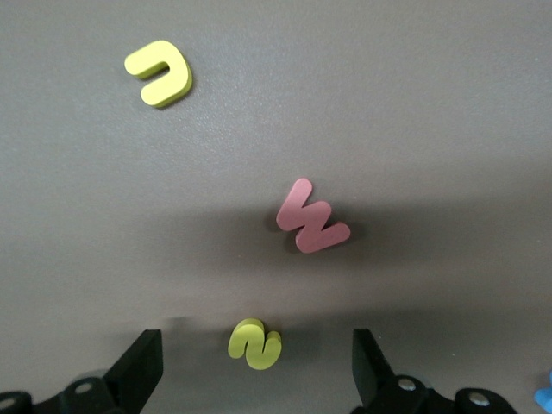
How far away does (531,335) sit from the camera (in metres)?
0.171

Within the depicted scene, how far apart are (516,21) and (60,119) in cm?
21.4

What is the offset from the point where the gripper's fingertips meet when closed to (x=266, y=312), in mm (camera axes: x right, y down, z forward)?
(4, -11, 2)

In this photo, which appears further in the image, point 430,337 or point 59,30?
point 430,337

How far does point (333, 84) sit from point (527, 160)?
3.99 inches

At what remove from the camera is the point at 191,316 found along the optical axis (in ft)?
0.544

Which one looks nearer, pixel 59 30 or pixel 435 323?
pixel 59 30

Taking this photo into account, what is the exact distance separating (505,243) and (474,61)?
0.293 feet

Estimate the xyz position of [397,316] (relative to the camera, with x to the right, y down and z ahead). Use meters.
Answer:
(0.060, 0.054, 0.168)

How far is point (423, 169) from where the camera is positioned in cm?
15.9

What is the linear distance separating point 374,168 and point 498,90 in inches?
2.70

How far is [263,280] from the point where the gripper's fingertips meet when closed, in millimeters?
28

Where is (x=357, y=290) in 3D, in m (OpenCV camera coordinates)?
(0.039, 0.040, 0.166)

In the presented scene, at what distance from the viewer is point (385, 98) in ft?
0.509

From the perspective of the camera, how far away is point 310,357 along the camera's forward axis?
17.0 cm

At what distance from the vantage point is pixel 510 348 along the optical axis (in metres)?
0.172

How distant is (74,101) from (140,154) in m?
0.038

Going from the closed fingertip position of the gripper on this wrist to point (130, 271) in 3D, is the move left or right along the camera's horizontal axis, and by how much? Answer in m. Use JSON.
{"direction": "left", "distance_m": 0.062}

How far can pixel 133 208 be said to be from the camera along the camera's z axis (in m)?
0.159

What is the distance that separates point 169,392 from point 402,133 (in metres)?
0.174

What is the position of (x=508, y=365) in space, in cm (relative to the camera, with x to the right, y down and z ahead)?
(12.0, 8.1, 17.3)

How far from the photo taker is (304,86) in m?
0.154

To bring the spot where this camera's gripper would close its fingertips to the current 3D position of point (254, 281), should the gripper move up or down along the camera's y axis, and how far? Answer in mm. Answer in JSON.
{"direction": "up", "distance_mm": 27}

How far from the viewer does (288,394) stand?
0.565 ft
